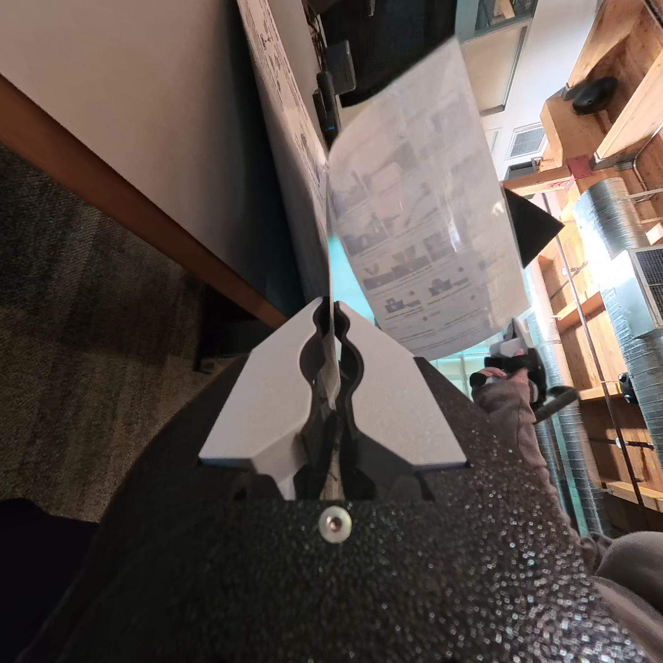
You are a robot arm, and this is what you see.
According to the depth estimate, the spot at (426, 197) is 19.9 centimetres from the camera.
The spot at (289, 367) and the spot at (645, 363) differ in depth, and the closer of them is the spot at (289, 367).
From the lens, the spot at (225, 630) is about 3.9 centimetres away.
